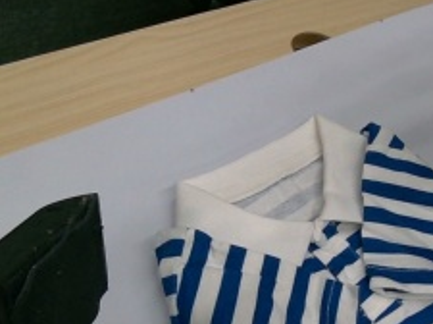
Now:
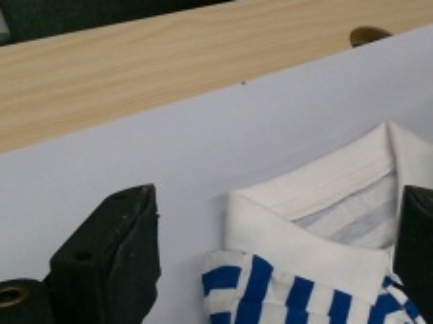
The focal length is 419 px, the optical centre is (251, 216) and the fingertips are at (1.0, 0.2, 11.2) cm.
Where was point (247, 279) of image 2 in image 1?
[190, 248]
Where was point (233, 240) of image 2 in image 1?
[181, 219]
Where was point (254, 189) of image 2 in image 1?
[200, 179]
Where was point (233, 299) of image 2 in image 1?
[179, 265]
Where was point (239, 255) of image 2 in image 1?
[184, 230]
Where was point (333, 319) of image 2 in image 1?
[264, 277]
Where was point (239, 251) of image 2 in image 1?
[184, 227]
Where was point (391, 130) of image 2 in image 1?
[319, 122]
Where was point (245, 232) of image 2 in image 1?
[190, 212]
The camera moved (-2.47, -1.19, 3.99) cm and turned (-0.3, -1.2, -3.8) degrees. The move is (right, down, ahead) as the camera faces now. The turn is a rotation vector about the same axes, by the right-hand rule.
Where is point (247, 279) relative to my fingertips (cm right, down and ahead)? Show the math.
Match in image 1: (190, 248)
Lens distortion: small
Without the rotation = (190, 248) rotated by (0.3, 1.2, 3.8) degrees = (197, 242)
Shift in x = 197 - 247 = -50 px
Pixels from centre = 197 - 251 = -54 px
Depth = (focal length · move right - pixels from centre · move ahead) / shift = (419 · (-2.47) - (-54) · 3.99) / (-50) = (-1034.93 - (-215.46)) / (-50) = -819.47 / (-50) = 16.4 cm
Right of the camera = (x - centre x) · depth / focal length = (247 - 251) · 16.4 / 419 = -0.2 cm
Down from the camera = (y - centre y) · depth / focal length = (279 - 216) · 16.4 / 419 = 2.5 cm
Offset = (right, down, depth) - fingertips = (-0.2, 2.5, 16.4) - (1.0, 0.2, 11.2) = (-1.2, 2.3, 5.2) cm
Would closing now pinch that exact spot? no
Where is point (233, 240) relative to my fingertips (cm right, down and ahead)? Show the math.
Match in image 1: (181, 219)
Lens distortion: small
Without the rotation = (181, 219) rotated by (0.3, 1.2, 3.8) degrees = (190, 212)
Shift in x = 190 - 233 = -43 px
Pixels from centre = 190 - 251 = -61 px
Depth = (focal length · move right - pixels from centre · move ahead) / shift = (419 · (-2.47) - (-61) · 3.99) / (-43) = (-1034.93 - (-243.39)) / (-43) = -791.54 / (-43) = 18.4 cm
Right of the camera = (x - centre x) · depth / focal length = (233 - 251) · 18.4 / 419 = -0.8 cm
Down from the camera = (y - centre y) · depth / focal length = (240 - 216) · 18.4 / 419 = 1.1 cm
Offset = (right, down, depth) - fingertips = (-0.8, 1.1, 18.4) - (1.0, 0.2, 11.2) = (-1.8, 0.9, 7.2) cm
Would closing now pinch that exact spot? no
